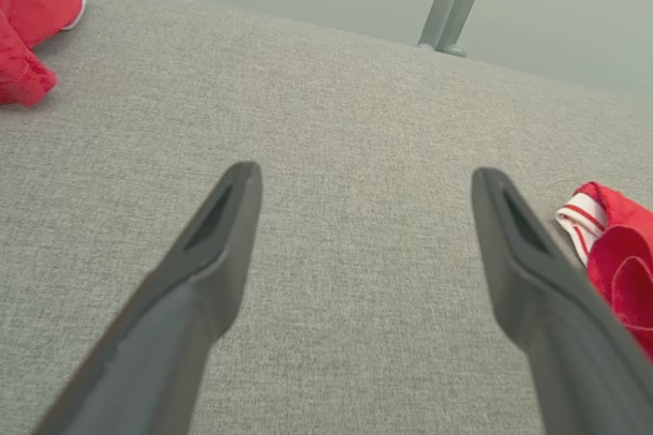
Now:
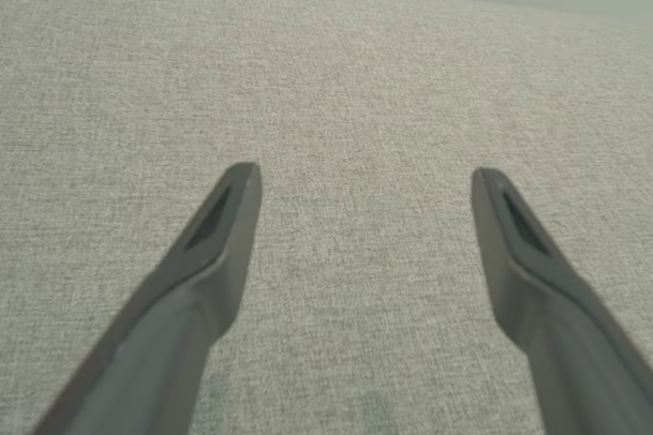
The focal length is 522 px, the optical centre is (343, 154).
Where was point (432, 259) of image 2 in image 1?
[436, 227]
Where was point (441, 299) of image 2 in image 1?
[439, 250]
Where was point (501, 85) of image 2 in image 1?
[504, 128]
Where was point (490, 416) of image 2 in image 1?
[461, 318]
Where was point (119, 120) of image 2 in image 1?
[236, 114]
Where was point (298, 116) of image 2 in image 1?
[354, 128]
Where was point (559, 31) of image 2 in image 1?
[561, 96]
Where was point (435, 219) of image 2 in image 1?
[442, 204]
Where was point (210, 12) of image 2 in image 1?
[295, 51]
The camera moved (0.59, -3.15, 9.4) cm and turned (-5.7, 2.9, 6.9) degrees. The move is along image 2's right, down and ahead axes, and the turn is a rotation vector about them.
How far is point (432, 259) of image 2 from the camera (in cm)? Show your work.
In image 1: (436, 227)
Lens distortion: small
Without the rotation = (436, 227) rotated by (5.7, -2.9, -6.9) degrees = (413, 164)
Disparity in y = 164 − 259 = -95 px
Pixels from centre = 164 − 154 = 10 px
Depth = (focal length × move down − pixels from centre × move ahead) ÷ disparity = (522 × (-3.15) − 10 × 9.4) ÷ (-95) = (-1644.3 − 94) ÷ (-95) = -1738.3 ÷ (-95) = 18.3 cm
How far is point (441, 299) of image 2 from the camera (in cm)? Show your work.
In image 1: (439, 250)
Lens distortion: small
Without the rotation = (439, 250) rotated by (5.7, -2.9, -6.9) degrees = (418, 186)
Disparity in y = 186 − 299 = -113 px
Pixels from centre = 186 − 154 = 32 px
Depth = (focal length × move down − pixels from centre × move ahead) ÷ disparity = (522 × (-3.15) − 32 × 9.4) ÷ (-113) = (-1644.3 − 300.8) ÷ (-113) = -1945.1 ÷ (-113) = 17.2 cm
